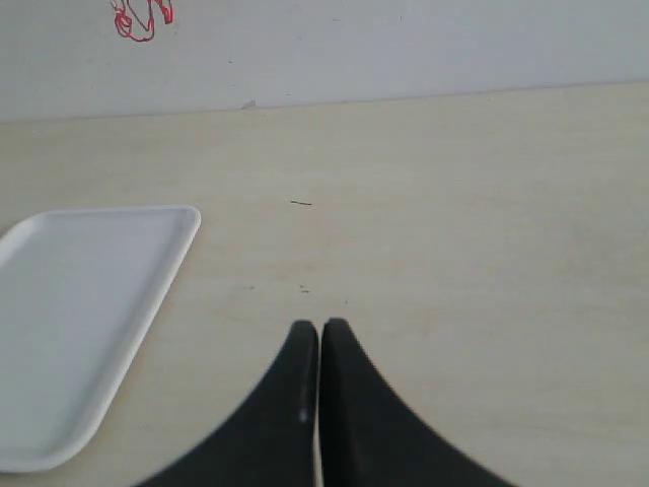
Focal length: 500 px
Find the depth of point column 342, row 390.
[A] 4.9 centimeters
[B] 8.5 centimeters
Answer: [B] 8.5 centimeters
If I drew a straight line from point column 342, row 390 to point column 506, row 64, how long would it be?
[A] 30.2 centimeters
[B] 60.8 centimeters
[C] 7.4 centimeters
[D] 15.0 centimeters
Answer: [B] 60.8 centimeters
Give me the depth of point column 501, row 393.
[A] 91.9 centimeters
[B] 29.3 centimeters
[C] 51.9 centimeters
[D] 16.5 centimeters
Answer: [B] 29.3 centimeters
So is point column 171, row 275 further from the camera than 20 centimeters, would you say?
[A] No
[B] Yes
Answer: [B] Yes
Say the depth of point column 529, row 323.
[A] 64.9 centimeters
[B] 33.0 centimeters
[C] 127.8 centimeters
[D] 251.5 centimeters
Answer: [B] 33.0 centimeters
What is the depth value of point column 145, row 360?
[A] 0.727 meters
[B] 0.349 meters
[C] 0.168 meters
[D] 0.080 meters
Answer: [B] 0.349 meters
